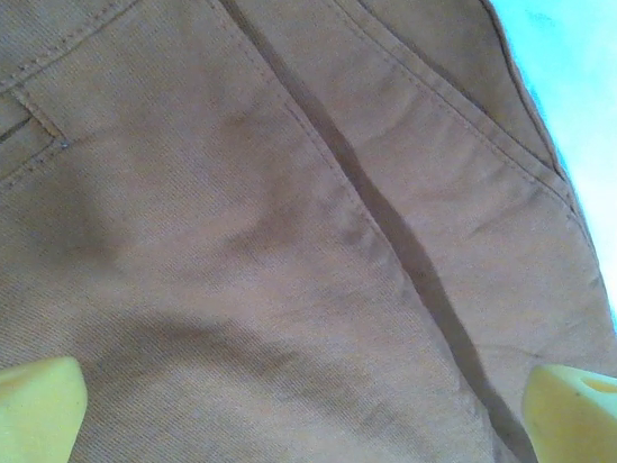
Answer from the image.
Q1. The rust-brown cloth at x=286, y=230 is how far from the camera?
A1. 13.9 cm

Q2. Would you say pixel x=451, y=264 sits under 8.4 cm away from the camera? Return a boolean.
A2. false

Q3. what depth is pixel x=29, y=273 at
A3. 12.2 cm

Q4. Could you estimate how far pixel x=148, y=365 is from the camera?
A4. 13.5 cm

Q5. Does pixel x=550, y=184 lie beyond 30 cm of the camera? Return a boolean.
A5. false

